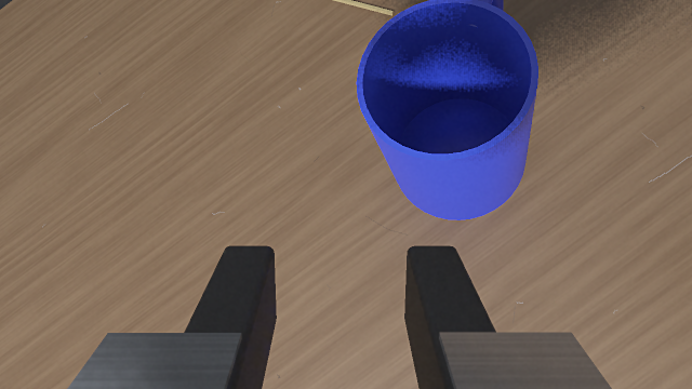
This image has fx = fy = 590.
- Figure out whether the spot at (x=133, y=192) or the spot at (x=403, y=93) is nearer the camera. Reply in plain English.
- When the spot at (x=403, y=93) and the spot at (x=133, y=192) are compared by distance to the camera, the closer is the spot at (x=403, y=93).
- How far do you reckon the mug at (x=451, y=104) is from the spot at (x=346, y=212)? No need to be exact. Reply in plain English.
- The estimated distance from the spot at (x=346, y=212) to the mug at (x=451, y=104) is 4 in.
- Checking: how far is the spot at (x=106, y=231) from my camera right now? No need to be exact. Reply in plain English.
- Judging by eye, the spot at (x=106, y=231) is 17 in from the camera.
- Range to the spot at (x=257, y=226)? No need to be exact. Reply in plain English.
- In camera coordinates, the spot at (x=257, y=226) has a depth of 16 in.
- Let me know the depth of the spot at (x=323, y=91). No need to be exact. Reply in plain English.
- From the viewpoint of this photo, the spot at (x=323, y=91) is 16 in away.
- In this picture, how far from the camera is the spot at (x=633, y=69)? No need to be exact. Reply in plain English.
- From the viewpoint of this photo, the spot at (x=633, y=69) is 14 in away.
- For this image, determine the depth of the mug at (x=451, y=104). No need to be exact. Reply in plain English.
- Measured from the camera, the mug at (x=451, y=104) is 15 in away.
